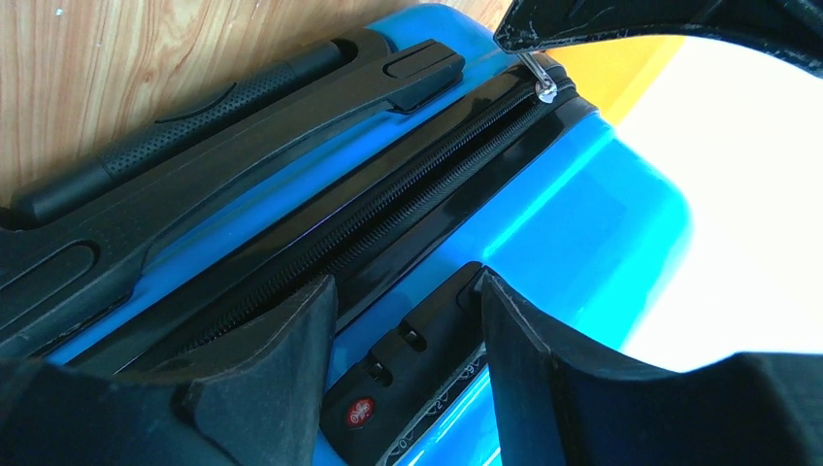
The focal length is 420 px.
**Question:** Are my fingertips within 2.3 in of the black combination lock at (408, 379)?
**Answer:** Yes.

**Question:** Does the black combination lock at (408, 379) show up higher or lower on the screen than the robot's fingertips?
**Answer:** Lower.

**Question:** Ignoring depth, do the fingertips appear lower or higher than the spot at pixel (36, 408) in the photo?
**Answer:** Higher.

